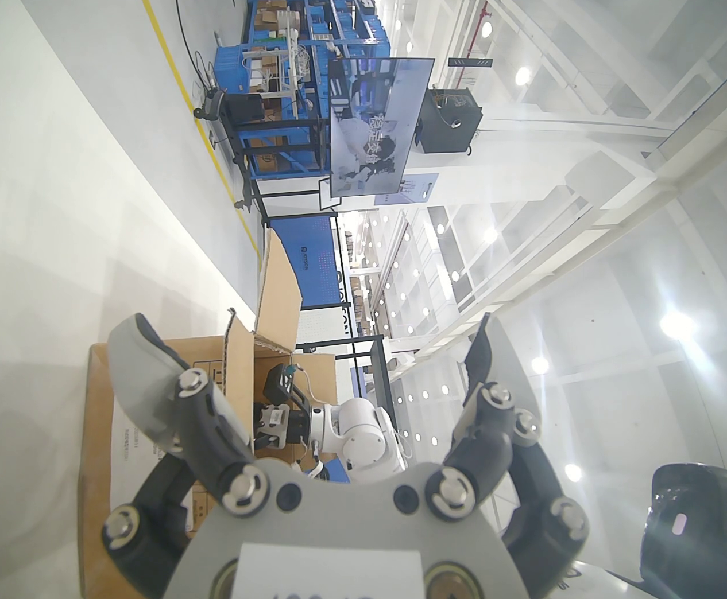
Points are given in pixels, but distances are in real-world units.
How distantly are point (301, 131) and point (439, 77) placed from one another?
234.6 cm

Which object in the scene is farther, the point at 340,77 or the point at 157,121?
the point at 340,77

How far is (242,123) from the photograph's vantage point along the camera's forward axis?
2316 millimetres

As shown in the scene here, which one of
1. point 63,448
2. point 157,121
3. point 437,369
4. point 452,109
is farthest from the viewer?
point 437,369

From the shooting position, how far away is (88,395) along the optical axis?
207 millimetres

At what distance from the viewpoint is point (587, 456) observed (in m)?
4.230

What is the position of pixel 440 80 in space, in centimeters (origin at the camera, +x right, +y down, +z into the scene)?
(102.5, -291.8, 363.3)

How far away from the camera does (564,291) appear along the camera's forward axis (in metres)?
4.548

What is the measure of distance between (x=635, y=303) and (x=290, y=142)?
17.768 ft

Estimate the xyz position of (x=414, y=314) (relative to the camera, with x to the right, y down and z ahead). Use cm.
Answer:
(117.3, 33.7, 638.2)

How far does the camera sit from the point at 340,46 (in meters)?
3.089

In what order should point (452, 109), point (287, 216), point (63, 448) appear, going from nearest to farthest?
point (63, 448), point (452, 109), point (287, 216)

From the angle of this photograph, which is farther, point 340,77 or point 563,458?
point 563,458

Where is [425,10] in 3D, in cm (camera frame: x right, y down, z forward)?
(89.2, -408.6, 371.6)

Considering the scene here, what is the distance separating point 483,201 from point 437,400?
4.179 m

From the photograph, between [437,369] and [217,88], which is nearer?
[217,88]

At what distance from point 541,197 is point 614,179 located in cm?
85.3

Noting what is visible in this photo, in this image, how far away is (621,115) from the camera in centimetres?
341.4

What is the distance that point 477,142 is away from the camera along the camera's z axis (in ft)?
10.979

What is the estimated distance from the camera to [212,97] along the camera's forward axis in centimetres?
205.2

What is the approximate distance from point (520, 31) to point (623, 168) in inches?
86.14

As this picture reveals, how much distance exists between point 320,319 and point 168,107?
8.079ft

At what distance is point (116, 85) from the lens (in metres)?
1.117
